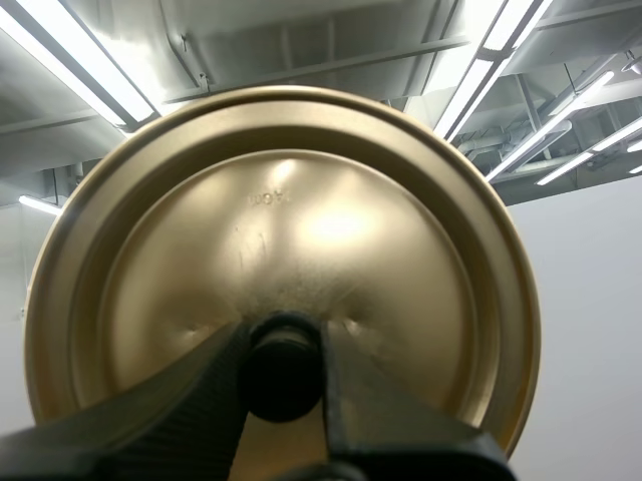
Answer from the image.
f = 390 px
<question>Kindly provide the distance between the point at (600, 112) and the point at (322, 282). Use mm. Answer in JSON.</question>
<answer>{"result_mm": 5437}</answer>
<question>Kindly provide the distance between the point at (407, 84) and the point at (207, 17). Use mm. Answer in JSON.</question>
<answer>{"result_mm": 1174}</answer>
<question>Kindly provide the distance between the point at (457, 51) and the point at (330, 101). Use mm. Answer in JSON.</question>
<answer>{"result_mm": 2229}</answer>
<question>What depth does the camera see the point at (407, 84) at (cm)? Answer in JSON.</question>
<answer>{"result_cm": 226.5}</answer>
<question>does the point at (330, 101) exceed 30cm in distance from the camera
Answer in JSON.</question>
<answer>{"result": false}</answer>
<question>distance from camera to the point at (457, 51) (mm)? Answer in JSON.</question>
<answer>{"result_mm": 2046}</answer>
